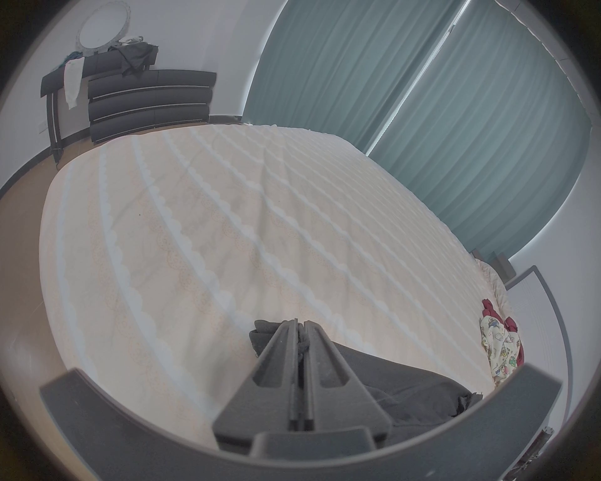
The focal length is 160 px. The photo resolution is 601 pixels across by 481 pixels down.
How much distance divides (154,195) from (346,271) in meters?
0.311

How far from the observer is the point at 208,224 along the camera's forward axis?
19.5cm

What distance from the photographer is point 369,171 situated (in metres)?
0.746

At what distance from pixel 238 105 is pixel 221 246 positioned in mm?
2174

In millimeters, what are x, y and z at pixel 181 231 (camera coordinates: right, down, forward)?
(-144, -11, 172)

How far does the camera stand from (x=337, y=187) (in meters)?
0.432

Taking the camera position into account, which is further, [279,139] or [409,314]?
[279,139]

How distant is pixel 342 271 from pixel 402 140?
1.431 meters

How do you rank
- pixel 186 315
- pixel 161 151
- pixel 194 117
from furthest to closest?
pixel 194 117, pixel 161 151, pixel 186 315

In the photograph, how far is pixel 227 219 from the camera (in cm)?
21.3

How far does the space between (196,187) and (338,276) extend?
0.853 ft

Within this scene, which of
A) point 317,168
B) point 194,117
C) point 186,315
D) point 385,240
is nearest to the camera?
point 186,315

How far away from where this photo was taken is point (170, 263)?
0.145 metres

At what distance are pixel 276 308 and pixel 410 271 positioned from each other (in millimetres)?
323

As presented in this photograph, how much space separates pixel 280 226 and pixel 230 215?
0.077 m

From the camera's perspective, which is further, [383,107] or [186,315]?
[383,107]

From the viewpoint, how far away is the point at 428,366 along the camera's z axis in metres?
0.186

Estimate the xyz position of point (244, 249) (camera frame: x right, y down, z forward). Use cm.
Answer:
(-6.9, 1.1, 19.6)

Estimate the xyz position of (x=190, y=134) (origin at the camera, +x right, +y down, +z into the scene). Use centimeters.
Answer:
(-27.8, -27.0, 31.9)

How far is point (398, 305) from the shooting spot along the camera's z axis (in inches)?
9.69

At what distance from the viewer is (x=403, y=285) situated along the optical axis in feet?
0.939

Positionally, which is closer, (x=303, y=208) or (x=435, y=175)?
(x=303, y=208)

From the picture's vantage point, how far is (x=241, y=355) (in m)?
0.124
